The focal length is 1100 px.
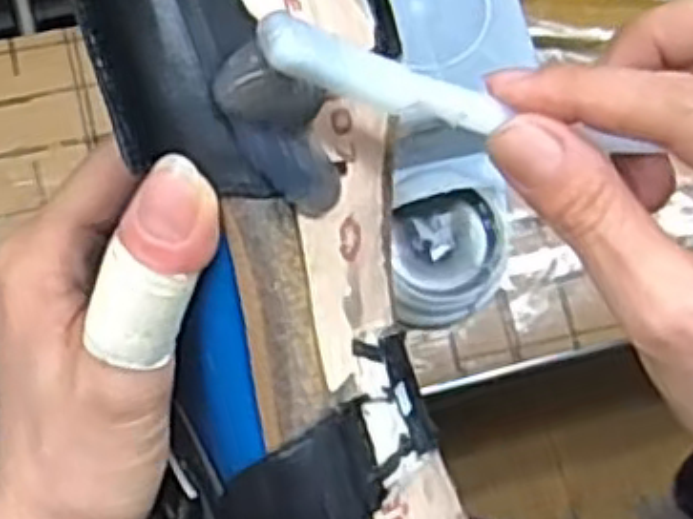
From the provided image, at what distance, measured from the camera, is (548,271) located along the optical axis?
0.60 metres

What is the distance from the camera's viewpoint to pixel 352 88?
0.23 metres

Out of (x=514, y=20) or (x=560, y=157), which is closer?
(x=560, y=157)

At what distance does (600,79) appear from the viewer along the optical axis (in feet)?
0.81

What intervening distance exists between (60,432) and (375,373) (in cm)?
7.6

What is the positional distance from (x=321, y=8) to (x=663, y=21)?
0.08m

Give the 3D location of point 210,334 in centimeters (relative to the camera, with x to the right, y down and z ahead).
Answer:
(-3.1, 1.7, 24.8)

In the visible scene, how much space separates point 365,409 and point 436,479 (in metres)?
0.03

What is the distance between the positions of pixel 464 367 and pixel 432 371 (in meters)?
0.02

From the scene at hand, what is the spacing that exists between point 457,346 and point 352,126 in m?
0.34

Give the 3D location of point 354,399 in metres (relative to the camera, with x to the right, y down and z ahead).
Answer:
(0.001, 0.032, 0.256)

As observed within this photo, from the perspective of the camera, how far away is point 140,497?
0.858 feet

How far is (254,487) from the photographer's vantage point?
0.856 feet

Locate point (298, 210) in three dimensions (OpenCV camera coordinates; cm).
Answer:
(-1.1, -1.1, 23.7)

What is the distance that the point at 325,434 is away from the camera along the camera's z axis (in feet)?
0.82

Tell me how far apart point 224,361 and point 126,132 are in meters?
0.06

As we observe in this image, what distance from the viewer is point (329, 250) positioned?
0.25 metres

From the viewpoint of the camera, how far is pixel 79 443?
0.25 m

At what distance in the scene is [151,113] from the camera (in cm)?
22.6
